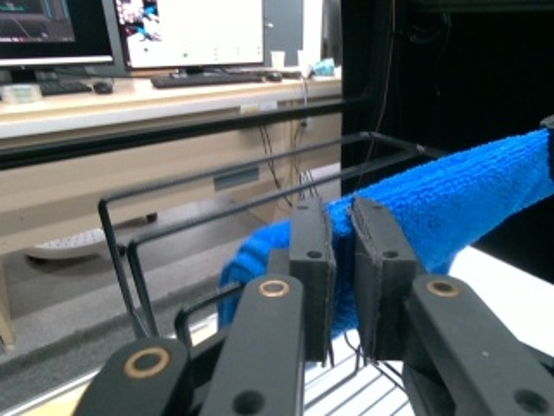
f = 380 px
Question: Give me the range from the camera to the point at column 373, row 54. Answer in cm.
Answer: 133 cm

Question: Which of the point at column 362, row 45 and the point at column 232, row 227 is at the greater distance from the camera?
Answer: the point at column 232, row 227

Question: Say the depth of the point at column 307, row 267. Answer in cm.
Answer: 8 cm

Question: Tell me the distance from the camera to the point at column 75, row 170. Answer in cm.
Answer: 122 cm

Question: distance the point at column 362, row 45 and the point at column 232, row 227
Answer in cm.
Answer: 108 cm

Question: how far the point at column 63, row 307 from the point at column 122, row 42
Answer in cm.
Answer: 102 cm

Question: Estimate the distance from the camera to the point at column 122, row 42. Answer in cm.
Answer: 146 cm

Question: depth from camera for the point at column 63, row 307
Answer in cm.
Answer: 145 cm

